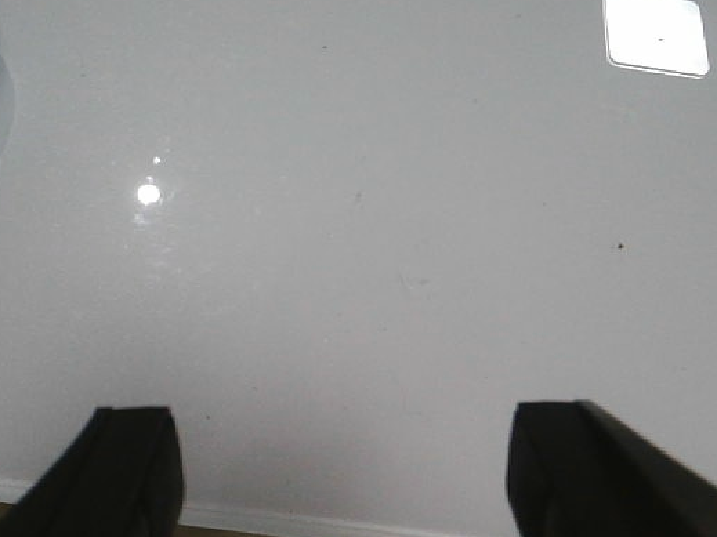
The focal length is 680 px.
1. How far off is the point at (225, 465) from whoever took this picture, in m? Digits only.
0.308
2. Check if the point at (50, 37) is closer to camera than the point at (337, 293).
nope
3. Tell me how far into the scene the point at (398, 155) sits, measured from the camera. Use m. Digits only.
0.403
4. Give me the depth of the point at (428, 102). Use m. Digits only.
0.424
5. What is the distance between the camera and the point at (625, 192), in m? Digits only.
0.411
